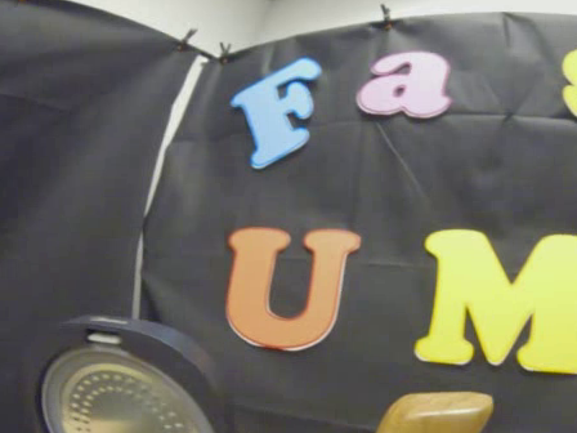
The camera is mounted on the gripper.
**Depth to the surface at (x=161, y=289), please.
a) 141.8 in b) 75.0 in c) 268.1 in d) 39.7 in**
d

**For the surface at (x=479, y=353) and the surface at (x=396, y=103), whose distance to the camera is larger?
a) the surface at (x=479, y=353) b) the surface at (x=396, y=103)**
b

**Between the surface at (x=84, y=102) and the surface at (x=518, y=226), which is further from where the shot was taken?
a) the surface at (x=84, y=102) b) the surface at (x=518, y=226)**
a

